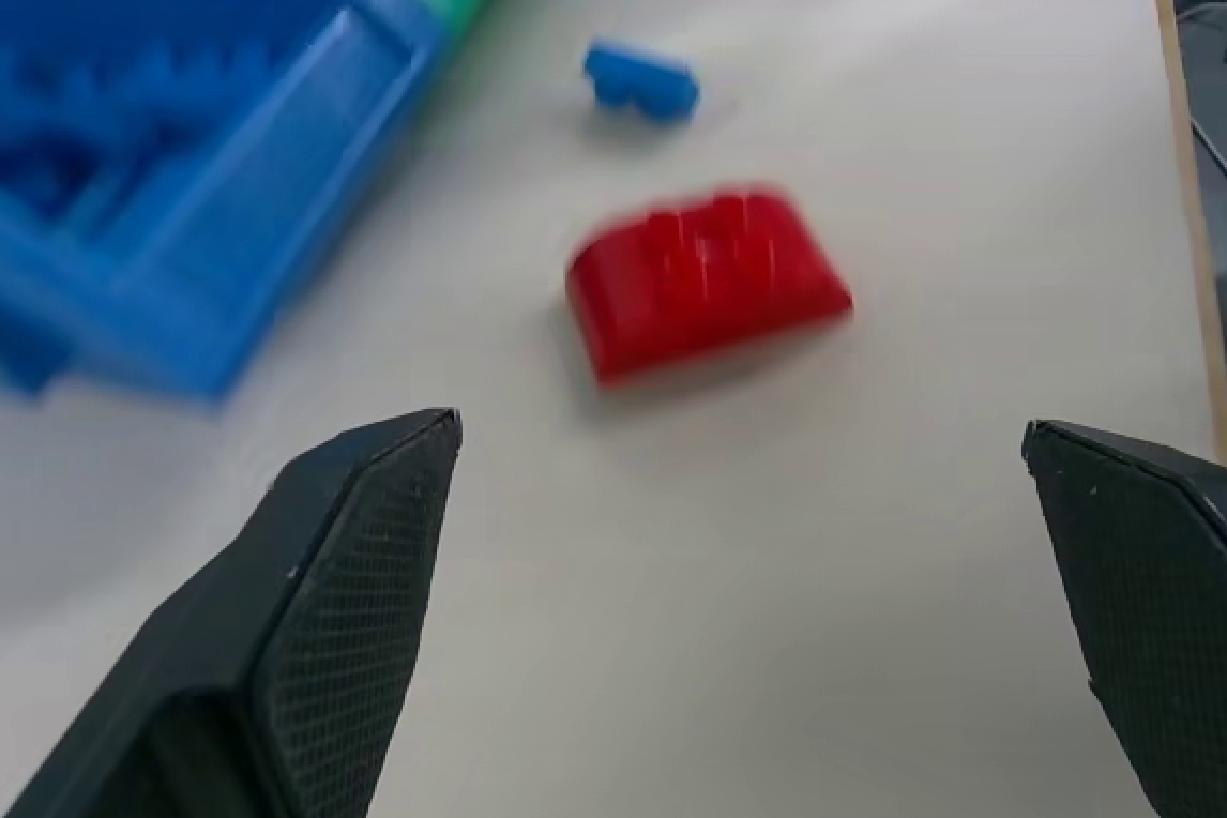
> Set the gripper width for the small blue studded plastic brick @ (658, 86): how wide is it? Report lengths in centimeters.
1.5
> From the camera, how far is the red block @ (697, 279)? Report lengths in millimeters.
191
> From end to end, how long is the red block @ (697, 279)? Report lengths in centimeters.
5.7
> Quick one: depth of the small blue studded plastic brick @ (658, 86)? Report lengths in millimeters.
238
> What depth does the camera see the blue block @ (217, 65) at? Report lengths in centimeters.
24.6
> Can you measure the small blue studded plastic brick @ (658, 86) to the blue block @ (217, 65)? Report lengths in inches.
5.1
